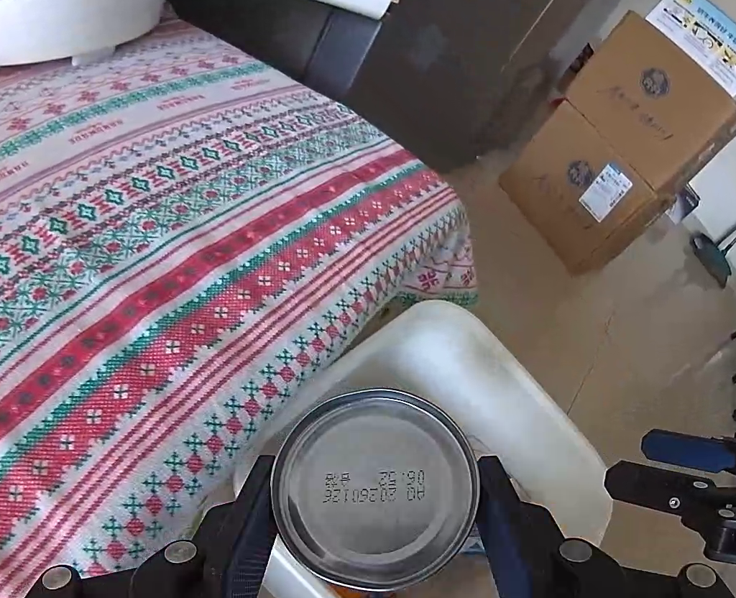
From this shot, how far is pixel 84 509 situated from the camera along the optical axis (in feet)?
0.382

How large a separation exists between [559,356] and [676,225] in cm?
194.1

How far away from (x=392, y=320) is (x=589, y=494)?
0.695 ft

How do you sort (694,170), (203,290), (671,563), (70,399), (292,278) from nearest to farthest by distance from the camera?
1. (70,399)
2. (203,290)
3. (292,278)
4. (671,563)
5. (694,170)

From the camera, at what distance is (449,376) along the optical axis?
0.359m

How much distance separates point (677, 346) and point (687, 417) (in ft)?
0.944

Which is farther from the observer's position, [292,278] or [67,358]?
[292,278]

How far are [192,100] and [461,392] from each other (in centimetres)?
31.5

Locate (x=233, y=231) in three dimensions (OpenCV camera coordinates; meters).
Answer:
(-0.070, -0.036, 0.223)

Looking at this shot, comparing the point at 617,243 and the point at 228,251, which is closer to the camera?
the point at 228,251

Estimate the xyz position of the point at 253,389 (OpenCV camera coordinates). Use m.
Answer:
(-0.047, 0.036, 0.173)

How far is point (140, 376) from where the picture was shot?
0.156 m

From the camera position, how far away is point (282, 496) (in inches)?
3.42

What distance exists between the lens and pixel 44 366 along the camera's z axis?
0.141 metres

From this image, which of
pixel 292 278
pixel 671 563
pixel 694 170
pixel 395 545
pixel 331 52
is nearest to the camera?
pixel 395 545

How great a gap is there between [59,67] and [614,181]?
102.1cm

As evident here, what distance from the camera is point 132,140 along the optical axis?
23.9 cm

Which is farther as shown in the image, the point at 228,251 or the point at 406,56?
the point at 406,56

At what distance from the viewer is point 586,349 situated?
2.846 feet

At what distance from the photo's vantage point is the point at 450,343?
34.2 cm

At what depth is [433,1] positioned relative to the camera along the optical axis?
0.429 metres

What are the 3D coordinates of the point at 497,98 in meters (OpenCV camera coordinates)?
(0.266, -0.432, 0.848)

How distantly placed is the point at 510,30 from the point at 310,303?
66.6cm
